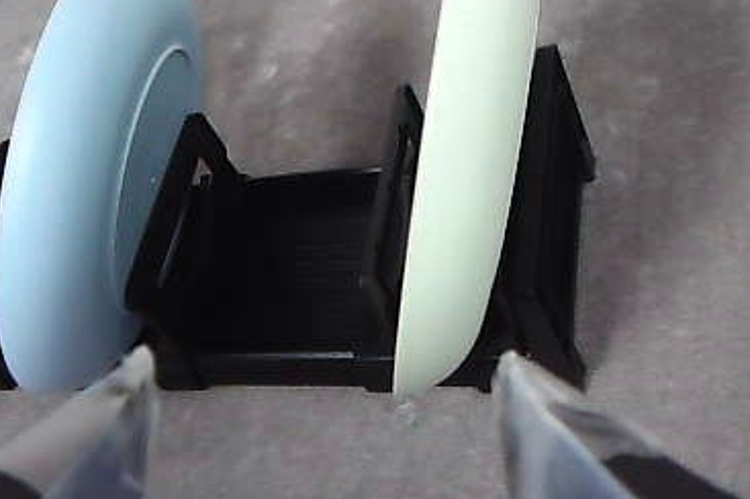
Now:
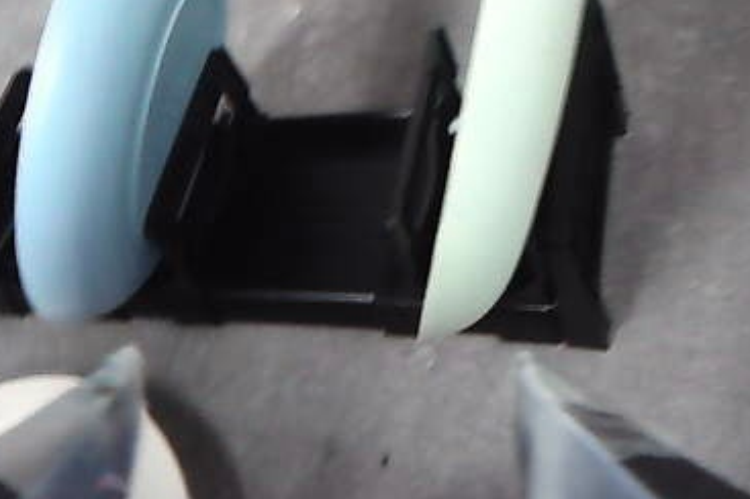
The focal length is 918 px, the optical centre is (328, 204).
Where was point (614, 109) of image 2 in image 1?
[581, 156]
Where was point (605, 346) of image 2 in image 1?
[581, 390]
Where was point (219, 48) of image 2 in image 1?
[195, 112]
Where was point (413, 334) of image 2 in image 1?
[391, 388]
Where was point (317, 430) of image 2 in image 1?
[303, 489]
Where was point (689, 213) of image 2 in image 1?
[658, 256]
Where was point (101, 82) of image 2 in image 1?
[71, 159]
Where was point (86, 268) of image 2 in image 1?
[65, 340]
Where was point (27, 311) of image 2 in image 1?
[13, 385]
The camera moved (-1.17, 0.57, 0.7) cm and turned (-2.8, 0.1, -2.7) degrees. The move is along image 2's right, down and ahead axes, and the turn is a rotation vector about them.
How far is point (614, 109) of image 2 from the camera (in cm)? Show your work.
Match in image 1: (581, 156)
Lens distortion: small
Corrected for the turn = (581, 156) rotated by (2.8, -0.1, 2.7) degrees = (583, 123)
Disparity in x = 583 - 614 = -31 px
Pixels from centre = 583 - 328 = 255 px
Depth = (focal length · move right - pixels from centre · move ahead) / disparity = (918 · (-1.17) - 255 · 0.7) / (-31) = (-1074.06 - 178.5) / (-31) = -1252.56 / (-31) = 40.4 cm
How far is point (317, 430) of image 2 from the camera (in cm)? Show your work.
Match in image 1: (303, 489)
Lens distortion: small
Corrected for the turn = (303, 489) rotated by (2.8, -0.1, 2.7) degrees = (290, 439)
Disparity in x = 290 - 317 = -27 px
Pixels from centre = 290 - 328 = -38 px
Depth = (focal length · move right - pixels from centre · move ahead) / disparity = (918 · (-1.17) - (-38) · 0.7) / (-27) = (-1074.06 - (-26.6)) / (-27) = -1047.46 / (-27) = 38.8 cm
